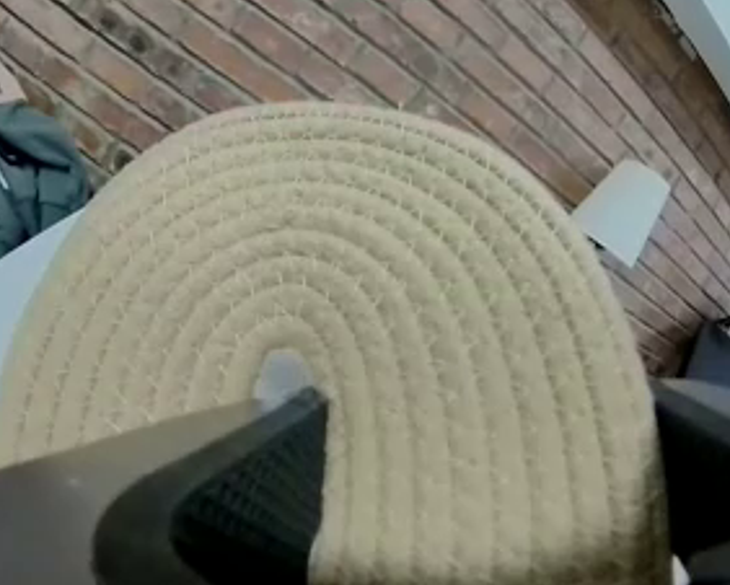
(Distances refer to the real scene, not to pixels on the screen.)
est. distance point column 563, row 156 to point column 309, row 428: 74 centimeters
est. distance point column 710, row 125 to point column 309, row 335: 104 centimeters
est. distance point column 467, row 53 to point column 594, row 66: 26 centimeters
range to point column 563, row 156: 65 centimeters
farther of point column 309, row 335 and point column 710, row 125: Point column 710, row 125
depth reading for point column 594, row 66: 56 centimeters
